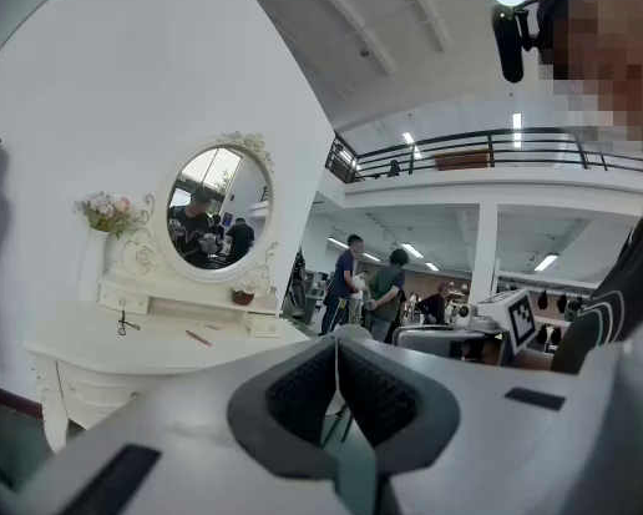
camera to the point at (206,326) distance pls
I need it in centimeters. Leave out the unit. 66.4
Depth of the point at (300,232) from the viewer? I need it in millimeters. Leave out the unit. 1101
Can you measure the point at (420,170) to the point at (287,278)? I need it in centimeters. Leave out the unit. 289.9
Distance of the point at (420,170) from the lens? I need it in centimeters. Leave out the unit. 268.5
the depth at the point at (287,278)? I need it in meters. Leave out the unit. 1.077
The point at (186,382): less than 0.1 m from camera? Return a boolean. True
